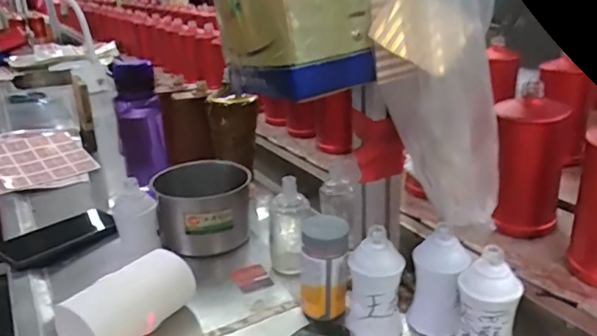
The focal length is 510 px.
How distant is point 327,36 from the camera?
424 mm

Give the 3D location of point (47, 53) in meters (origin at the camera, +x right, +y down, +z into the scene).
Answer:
(-1.087, -0.495, 2.195)

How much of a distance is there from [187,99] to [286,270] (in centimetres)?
41.8

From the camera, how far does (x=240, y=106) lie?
0.896 meters

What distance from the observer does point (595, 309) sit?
0.527m

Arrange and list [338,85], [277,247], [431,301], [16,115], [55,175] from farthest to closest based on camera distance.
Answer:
[16,115] > [55,175] > [277,247] > [431,301] > [338,85]

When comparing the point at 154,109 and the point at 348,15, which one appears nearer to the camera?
the point at 348,15

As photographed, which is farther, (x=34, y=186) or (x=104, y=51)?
(x=104, y=51)

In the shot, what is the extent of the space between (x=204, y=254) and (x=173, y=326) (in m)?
0.153

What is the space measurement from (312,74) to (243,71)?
0.085 m

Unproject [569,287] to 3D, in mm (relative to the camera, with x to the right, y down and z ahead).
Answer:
(302, 132, 565)

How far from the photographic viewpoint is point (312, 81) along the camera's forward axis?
1.344 feet

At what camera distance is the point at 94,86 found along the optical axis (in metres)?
1.569

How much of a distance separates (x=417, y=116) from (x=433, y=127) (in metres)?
0.018

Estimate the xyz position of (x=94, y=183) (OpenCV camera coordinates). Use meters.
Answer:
(-0.397, 0.031, 0.986)

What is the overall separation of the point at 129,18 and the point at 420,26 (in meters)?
1.949

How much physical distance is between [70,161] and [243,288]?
0.558 m

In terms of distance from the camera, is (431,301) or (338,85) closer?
(338,85)

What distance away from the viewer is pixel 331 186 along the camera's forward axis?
0.676 meters

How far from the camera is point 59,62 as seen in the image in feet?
6.498

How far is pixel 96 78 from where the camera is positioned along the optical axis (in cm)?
156.1

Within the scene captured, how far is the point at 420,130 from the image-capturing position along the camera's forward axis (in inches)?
18.03

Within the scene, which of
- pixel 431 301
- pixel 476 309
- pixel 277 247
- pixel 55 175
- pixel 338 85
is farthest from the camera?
pixel 55 175
